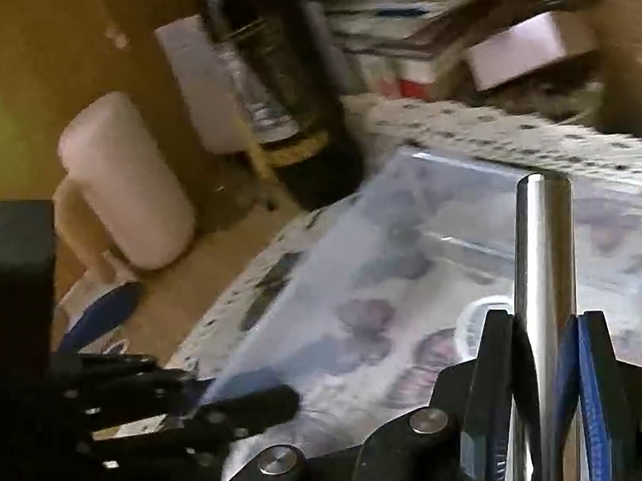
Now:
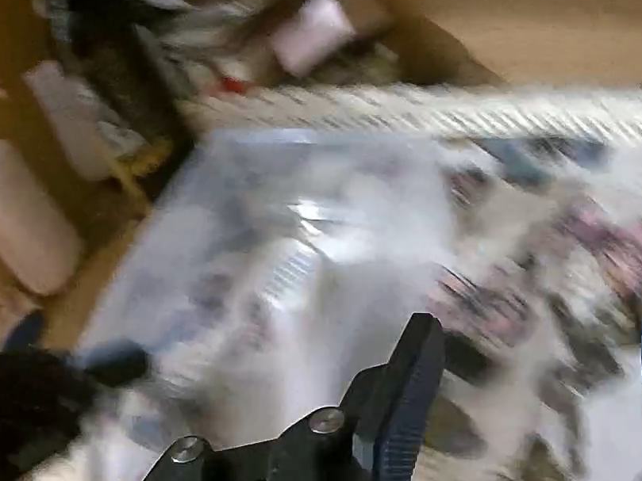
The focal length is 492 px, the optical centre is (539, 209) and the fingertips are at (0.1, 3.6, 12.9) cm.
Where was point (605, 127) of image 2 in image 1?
out of view
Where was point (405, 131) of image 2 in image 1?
[609, 178]
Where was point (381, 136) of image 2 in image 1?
[582, 178]
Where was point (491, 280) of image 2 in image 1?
out of view
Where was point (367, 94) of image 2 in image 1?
[568, 129]
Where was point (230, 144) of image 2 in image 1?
[409, 158]
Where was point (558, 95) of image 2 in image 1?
out of view
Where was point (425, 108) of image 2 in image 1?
[633, 157]
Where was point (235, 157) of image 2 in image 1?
[413, 173]
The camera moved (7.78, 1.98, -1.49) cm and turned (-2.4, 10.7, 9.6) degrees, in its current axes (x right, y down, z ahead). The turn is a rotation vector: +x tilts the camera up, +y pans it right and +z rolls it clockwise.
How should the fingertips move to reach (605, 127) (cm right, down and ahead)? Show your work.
In image 1: out of view, so can't triangulate
Depth: about 33.0 cm
Right of the camera = (x - centre x) * depth / focal length = (605 - 539) * 33.0 / 492 = 4.4 cm
Down from the camera = (y - centre y) * depth / focal length = (127 - 209) * 33.0 / 492 = -5.5 cm
From the fingertips = (right, down, depth) - fingertips = (4.4, -5.5, 33.0) - (0.1, 3.6, 12.9) = (4.3, -9.1, 20.1) cm
Between the fingers? no
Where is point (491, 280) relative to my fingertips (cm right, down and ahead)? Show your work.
In image 1: out of view, so can't triangulate
Depth: about 26.7 cm
Right of the camera = (x - centre x) * depth / focal length = (491 - 539) * 26.7 / 492 = -2.6 cm
Down from the camera = (y - centre y) * depth / focal length = (280 - 209) * 26.7 / 492 = 3.9 cm
From the fingertips = (right, down, depth) - fingertips = (-2.6, 3.9, 26.7) - (0.1, 3.6, 12.9) = (-2.7, 0.3, 13.8) cm
Between the fingers? no
